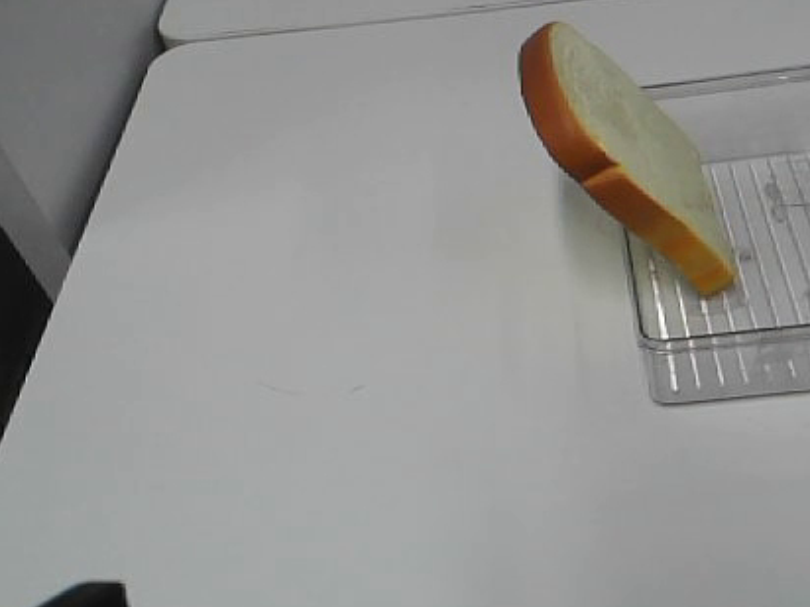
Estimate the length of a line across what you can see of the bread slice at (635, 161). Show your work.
True span ≈ 14.6 cm
Edges: (522, 48), (735, 261)
Apparent span = √((735 − 522)² + (261 − 48)²) = 301 px
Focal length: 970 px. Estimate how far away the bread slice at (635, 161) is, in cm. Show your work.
Distance = focal length × true span / apparent span = 970 × 14.6 / 301 = 47.0 cm
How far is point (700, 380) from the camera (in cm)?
44.3
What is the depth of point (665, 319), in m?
0.48
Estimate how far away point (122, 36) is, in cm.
67.0
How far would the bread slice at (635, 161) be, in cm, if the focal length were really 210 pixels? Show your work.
Distance = focal length × true span / apparent span = 210 × 14.6 / 301 = 10.2 cm
